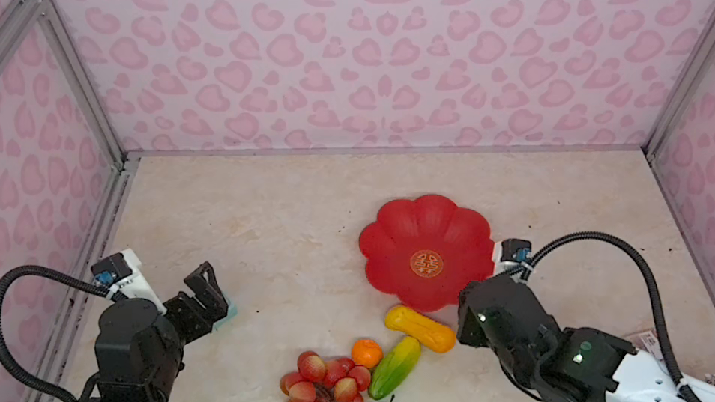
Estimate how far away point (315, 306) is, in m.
0.995
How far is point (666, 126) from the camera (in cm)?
119.8
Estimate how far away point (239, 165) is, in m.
1.223
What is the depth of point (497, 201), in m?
1.148
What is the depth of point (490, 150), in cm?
125.9
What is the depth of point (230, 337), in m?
0.958
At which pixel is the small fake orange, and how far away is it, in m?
(366, 352), 0.891 m
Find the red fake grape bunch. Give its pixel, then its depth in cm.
(325, 391), 85.6 cm
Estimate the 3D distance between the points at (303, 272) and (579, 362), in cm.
57.8
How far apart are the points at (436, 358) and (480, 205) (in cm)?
35.0
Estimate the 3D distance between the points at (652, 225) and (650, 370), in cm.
64.5
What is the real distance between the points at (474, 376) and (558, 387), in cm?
36.2
